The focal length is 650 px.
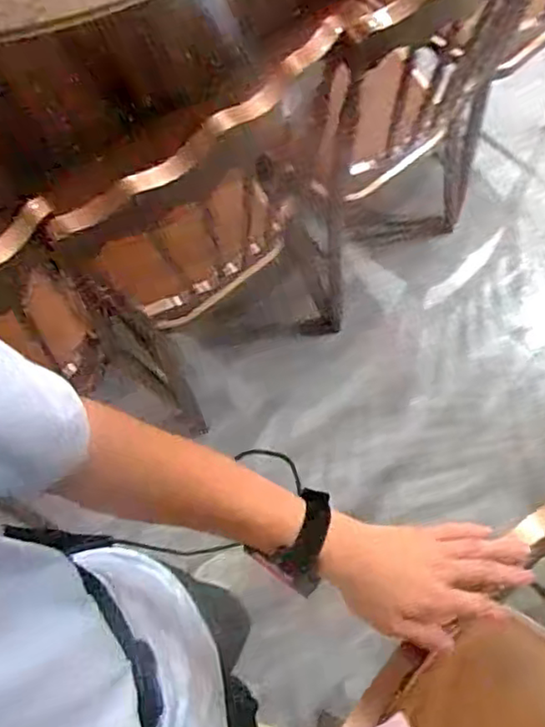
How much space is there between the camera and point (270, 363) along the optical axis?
1529 millimetres

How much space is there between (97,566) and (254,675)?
35.80 inches

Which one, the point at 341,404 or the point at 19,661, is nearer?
the point at 19,661

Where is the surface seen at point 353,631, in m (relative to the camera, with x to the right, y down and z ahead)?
(0.176, 0.579, 1.334)

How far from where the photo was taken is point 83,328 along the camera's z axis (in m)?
1.063

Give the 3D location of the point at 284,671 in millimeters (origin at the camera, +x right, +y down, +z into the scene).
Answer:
(27, 666, 1343)

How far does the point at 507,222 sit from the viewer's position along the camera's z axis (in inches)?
65.20

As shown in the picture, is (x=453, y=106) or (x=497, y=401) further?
(x=497, y=401)

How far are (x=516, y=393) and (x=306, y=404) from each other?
0.506 metres

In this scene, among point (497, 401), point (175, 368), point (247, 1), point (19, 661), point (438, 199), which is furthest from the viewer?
point (438, 199)

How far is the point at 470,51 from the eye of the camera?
1012 millimetres

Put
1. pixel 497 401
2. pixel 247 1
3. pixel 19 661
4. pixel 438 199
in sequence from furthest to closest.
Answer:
pixel 438 199 → pixel 497 401 → pixel 247 1 → pixel 19 661

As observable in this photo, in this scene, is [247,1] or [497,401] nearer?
[247,1]

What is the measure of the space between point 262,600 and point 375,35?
1084 mm

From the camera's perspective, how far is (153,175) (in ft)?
2.336

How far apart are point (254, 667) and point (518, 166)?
1388mm

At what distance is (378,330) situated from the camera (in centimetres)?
156.6

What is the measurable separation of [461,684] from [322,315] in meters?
0.841

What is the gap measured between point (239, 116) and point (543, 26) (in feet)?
2.801

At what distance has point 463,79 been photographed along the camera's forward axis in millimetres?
1069

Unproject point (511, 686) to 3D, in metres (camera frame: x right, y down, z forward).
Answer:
(0.435, 0.588, 1.084)

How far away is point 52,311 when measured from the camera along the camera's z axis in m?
1.028

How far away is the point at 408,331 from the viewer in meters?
1.569
